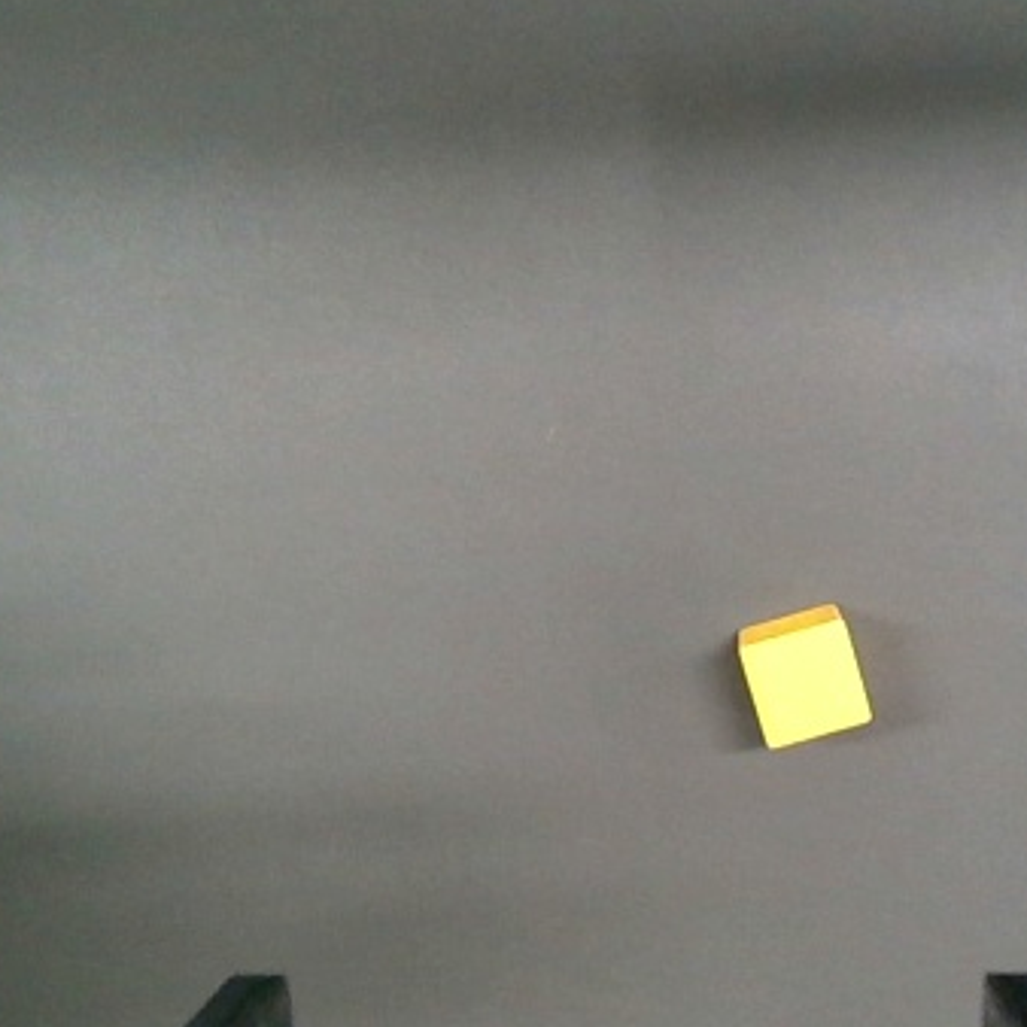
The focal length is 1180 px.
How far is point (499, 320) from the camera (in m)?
0.572
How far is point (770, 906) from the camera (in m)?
0.608
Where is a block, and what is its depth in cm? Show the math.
Location: (806, 679)
Opposite edges: (748, 692), (859, 661)
Apparent size = √((859 - 748)² + (692 - 661)²) = 115 px
Real size ≈ 5.3 cm
Distance from the camera = focal length × real size / apparent size = 1180 × 5.3 / 115 = 54.4 cm
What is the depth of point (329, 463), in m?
0.583
